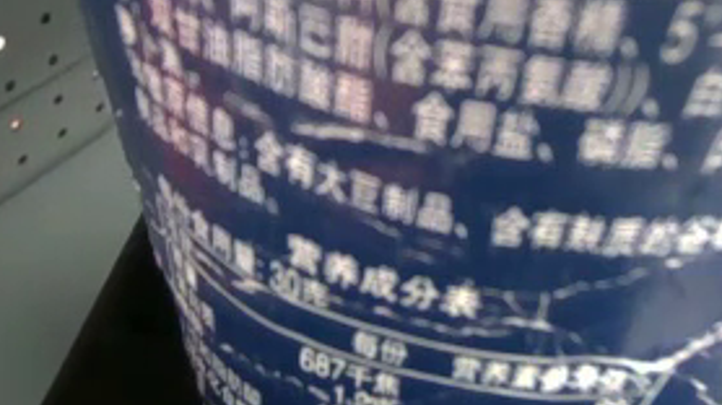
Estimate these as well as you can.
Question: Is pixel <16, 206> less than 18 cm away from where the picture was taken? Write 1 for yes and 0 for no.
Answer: 0

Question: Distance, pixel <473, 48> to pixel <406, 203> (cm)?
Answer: 1.1 cm

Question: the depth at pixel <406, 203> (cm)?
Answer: 4.8 cm

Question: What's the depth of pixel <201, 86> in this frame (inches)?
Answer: 1.9 in

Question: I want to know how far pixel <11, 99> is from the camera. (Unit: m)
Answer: 0.379 m

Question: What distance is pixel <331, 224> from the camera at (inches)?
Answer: 2.0 in

